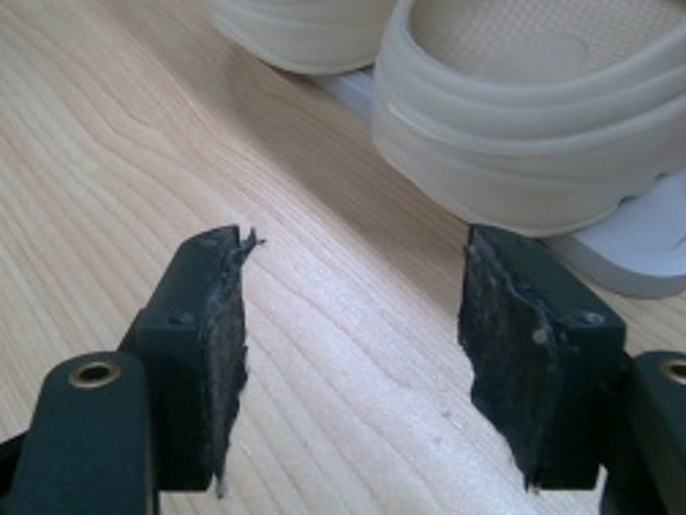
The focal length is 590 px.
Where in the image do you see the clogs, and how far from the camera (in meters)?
(548, 91), 0.148 meters

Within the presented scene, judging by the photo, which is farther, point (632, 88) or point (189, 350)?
point (632, 88)

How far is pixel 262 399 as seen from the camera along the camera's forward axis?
0.588 feet

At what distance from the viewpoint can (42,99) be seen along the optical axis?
26.4 centimetres

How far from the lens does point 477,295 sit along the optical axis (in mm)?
99

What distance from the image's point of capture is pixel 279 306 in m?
0.196

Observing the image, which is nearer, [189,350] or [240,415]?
[189,350]

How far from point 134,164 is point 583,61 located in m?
0.169

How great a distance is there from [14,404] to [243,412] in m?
0.075

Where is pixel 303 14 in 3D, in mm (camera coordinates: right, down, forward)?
(-14, -88, 211)

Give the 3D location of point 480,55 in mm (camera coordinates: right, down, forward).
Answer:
(44, -65, 191)

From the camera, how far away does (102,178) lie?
23.4cm

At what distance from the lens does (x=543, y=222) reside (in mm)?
176

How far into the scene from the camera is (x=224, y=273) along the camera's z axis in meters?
0.088

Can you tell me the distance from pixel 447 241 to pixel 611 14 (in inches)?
3.60

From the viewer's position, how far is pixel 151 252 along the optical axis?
8.35 inches

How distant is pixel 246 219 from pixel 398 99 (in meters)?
0.077
